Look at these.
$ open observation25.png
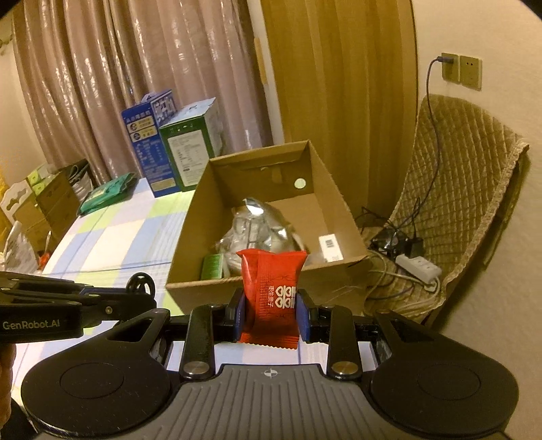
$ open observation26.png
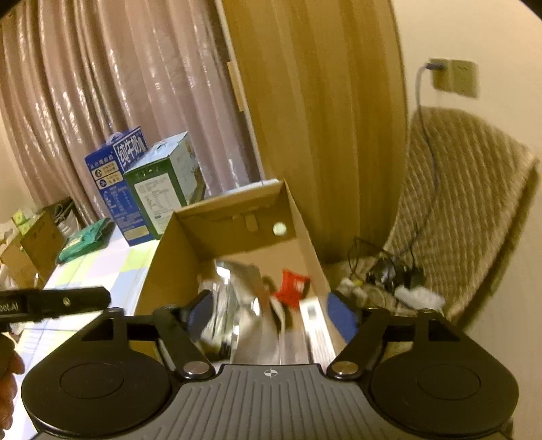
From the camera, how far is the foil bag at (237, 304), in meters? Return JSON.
{"value_m": 0.311}
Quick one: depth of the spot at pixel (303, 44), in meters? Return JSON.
{"value_m": 0.545}
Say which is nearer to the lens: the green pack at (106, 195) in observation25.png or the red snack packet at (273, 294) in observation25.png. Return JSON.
{"value": "red snack packet"}
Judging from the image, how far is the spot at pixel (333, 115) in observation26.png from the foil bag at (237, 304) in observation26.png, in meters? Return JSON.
{"value_m": 0.614}
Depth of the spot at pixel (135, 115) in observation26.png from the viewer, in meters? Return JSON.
{"value_m": 1.269}
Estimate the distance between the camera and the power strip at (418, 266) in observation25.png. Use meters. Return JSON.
{"value_m": 0.691}
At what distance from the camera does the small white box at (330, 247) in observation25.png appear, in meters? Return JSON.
{"value_m": 0.377}
